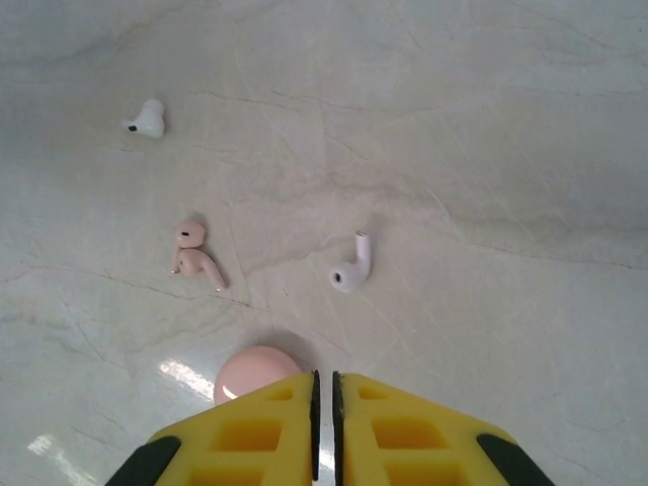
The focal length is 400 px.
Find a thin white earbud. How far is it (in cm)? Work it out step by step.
Pixel: (347, 277)
Opposite edges: (338, 290), (370, 242)
Size in the image = √((370 − 338)² + (290 − 242)²) = 58 px
True size ≈ 2.9 cm
Depth = focal length × true size ÷ size in the image = 400 × 2.9 ÷ 58 = 20.0 cm
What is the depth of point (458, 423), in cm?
6.6
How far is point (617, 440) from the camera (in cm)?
16.7
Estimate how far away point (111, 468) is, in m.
0.240
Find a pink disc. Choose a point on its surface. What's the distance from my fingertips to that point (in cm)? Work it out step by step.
Where the fingertips would meet: at (325, 394), depth ≈ 9.3 cm
Pink disc: at (257, 367), depth ≈ 20.1 cm
Forward = object depth − fingertip depth = 20.1 − 9.3 = 10.8 cm
Right of the fingertips ≈ -3.3 cm
Down from the fingertips ≈ 2.7 cm
Total distance = √(forward² + right² + down²) = √(10.8² + (-3.3)² + 2.7²) = 11.6 cm
